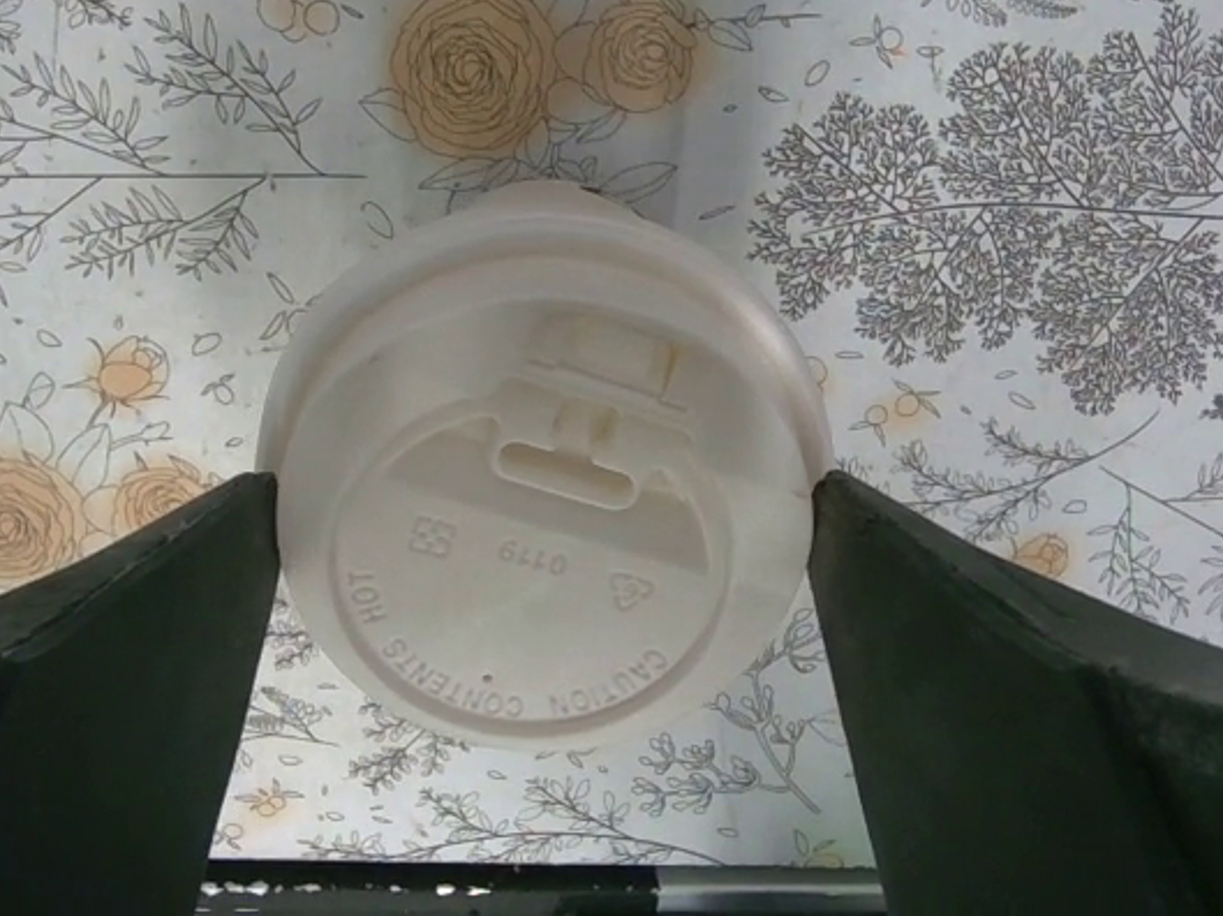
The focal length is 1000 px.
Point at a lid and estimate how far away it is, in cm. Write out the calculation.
Location: (546, 442)
Endpoints: (344, 670), (736, 278)
Apparent size = √((736 - 344)² + (670 - 278)²) = 554 px
Physical size ≈ 8.2 cm
Depth = focal length × physical size / apparent size = 1000 × 8.2 / 554 = 14.8 cm
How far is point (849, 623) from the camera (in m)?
0.131
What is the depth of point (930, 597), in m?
0.102
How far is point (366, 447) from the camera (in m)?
0.138
